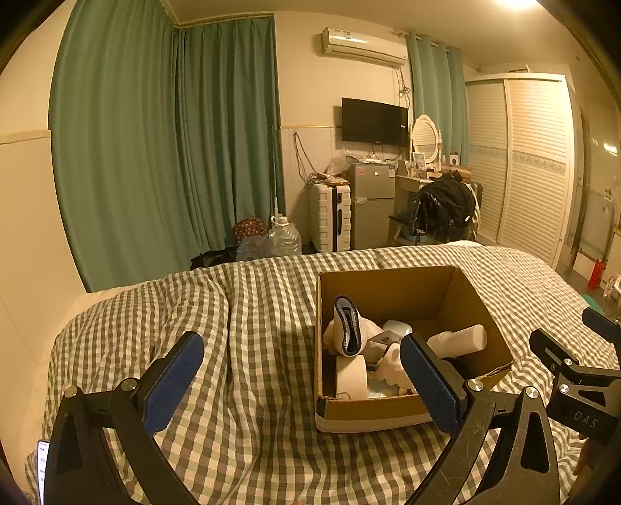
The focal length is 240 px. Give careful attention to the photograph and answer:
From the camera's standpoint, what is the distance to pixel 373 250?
1.835 feet

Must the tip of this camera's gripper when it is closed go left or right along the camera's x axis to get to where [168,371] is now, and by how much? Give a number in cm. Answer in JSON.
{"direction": "left", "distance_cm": 5.1}

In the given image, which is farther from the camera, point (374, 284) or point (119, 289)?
point (119, 289)

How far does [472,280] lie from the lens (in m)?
0.454

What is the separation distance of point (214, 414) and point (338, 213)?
5.938ft

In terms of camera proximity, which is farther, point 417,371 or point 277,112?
point 277,112

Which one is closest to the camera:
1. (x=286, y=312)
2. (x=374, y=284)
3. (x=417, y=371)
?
(x=417, y=371)

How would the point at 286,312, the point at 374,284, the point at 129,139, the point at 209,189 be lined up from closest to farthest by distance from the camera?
the point at 374,284 < the point at 286,312 < the point at 129,139 < the point at 209,189

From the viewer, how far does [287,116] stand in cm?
186.6

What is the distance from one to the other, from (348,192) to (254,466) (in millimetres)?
1866

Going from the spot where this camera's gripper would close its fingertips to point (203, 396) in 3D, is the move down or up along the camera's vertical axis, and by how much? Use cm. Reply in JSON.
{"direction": "down", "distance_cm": 10.3}

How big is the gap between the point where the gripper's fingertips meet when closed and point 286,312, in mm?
257

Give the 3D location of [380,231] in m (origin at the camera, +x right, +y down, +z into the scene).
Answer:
(0.707, -0.312, 2.058)

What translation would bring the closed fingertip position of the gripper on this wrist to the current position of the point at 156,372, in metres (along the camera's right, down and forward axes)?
(-0.054, 0.005, -0.059)

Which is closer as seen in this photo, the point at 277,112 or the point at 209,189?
the point at 277,112

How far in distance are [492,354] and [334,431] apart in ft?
0.675

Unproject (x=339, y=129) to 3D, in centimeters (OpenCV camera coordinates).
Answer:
(36.1, -128.5, 196.8)

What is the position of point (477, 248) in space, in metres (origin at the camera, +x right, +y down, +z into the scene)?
(0.539, -0.055, 0.586)

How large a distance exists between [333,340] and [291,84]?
7.473 feet

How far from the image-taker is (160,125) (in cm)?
129.3

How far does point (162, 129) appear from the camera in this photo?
1.330m

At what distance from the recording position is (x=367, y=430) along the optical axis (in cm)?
21.1

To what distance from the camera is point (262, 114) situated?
6.119ft

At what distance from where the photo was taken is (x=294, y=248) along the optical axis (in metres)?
1.708

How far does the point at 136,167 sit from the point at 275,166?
4.364ft

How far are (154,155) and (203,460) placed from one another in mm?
1653

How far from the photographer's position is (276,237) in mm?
1646
